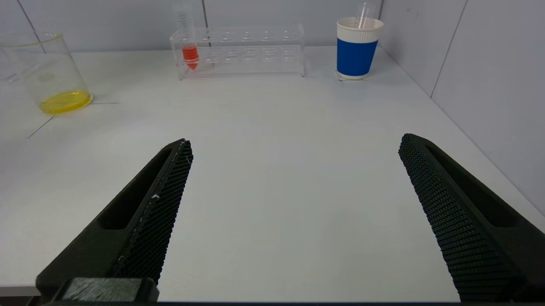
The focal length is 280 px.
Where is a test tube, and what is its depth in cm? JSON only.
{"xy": [190, 52], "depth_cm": 50.2}
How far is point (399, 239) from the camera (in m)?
0.245
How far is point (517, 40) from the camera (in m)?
0.287
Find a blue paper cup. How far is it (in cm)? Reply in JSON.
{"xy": [356, 39], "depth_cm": 45.0}
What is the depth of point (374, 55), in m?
0.596
